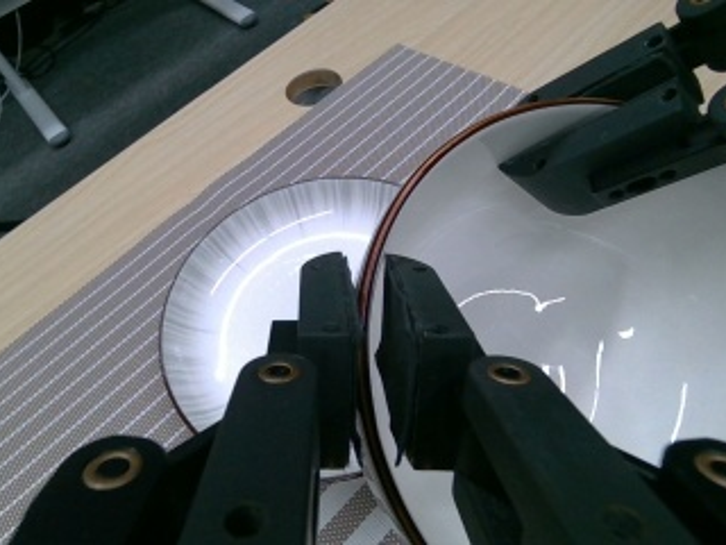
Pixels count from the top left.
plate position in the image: (228,296)
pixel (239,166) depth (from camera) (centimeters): 37.8
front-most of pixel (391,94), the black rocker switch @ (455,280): no black rocker switch in view
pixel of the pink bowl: not in the image
